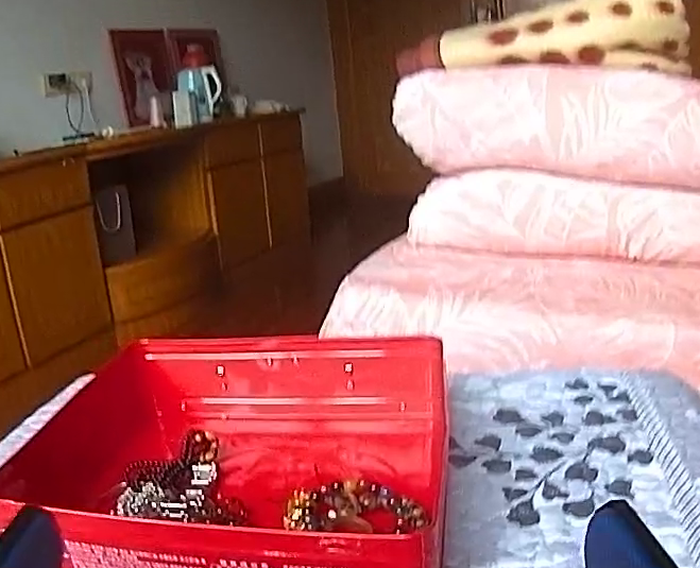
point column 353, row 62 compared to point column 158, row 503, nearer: point column 158, row 503
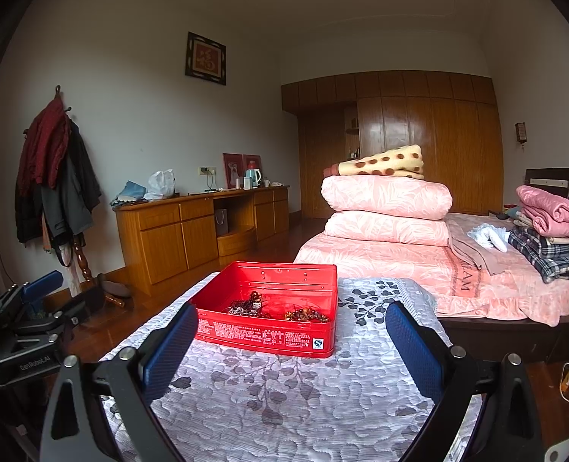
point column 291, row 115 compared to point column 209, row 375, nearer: point column 209, row 375
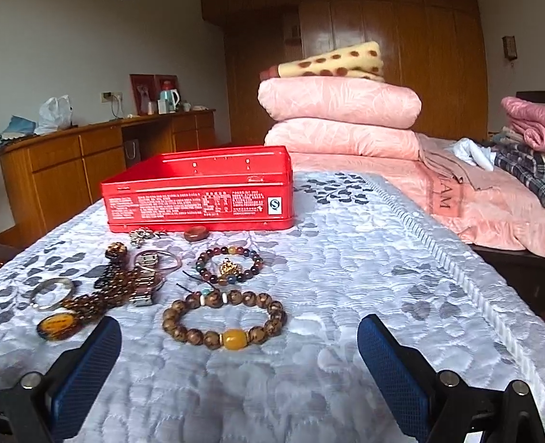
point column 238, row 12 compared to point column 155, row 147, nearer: point column 155, row 147
